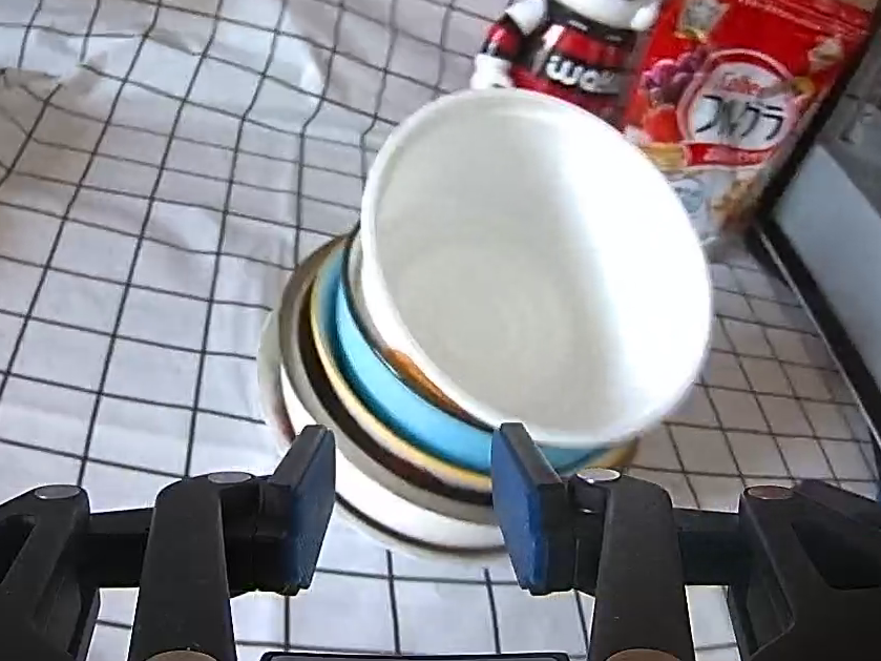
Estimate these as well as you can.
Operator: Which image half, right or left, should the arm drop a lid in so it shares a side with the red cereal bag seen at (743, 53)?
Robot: Right.
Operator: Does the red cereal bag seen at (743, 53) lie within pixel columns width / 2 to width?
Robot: Yes.
